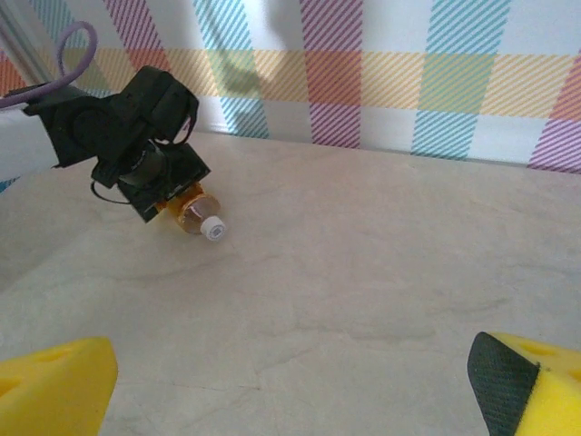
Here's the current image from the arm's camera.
[request] Which would take less wrapping paper to cover completely, the bottle @ 194,209 or the white cap @ 212,227?
[reply] The white cap
[request] Should a centred tool travel towards or away from the left side of the frame to grab the bottle @ 194,209?
[reply] Towards
[request] To fix the centring error on the bottle @ 194,209, should the camera be rotated left or right?
[reply] Left
[request] Suppose the bottle @ 194,209 gets the label 'smaller item' and the white cap @ 212,227 gets 'larger item'. Is that labeling mistaken?
[reply] Yes
